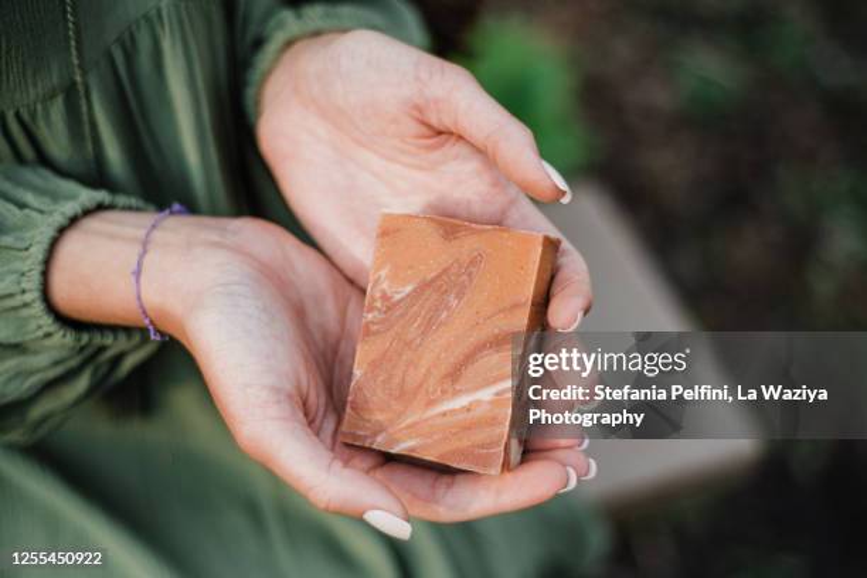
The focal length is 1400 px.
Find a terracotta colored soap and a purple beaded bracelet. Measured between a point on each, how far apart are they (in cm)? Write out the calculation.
Terracotta colored soap: pixel (445, 342), depth ≈ 50.4 cm
Purple beaded bracelet: pixel (140, 264), depth ≈ 50.1 cm
Offset in the image plane ≈ 11.2 cm
Depth offset = 50.4 − 50.1 = 0.3 cm
Straight-line distance = √(offset in the image plane² + depth offset²) = √(11.2² + 0.3²) = 11.2 cm
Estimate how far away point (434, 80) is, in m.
0.51
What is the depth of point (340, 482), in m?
0.45
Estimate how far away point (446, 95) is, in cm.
50.2
